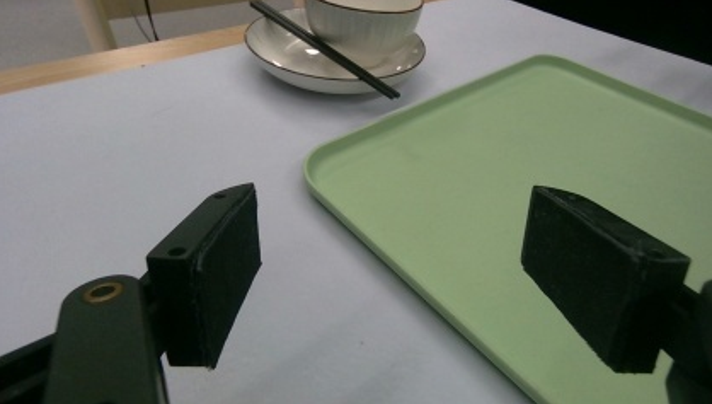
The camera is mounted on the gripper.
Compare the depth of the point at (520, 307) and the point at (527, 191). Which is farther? The point at (527, 191).
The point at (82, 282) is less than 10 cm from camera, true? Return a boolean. False
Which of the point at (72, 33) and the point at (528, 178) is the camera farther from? The point at (72, 33).
